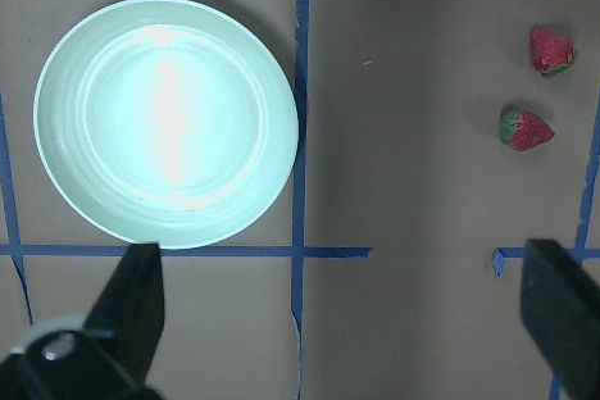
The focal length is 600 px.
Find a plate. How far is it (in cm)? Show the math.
Pixel: (166, 121)
Edge pixels: (33, 123), (296, 123)
Size in the image = 296 - 33 = 263 px
Actual size ≈ 19.6 cm
Distance = focal length * actual size / size in the image = 600 * 19.6 / 263 = 44.7 cm
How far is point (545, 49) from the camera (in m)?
0.434
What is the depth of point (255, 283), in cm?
51.5
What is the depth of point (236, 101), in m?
0.460
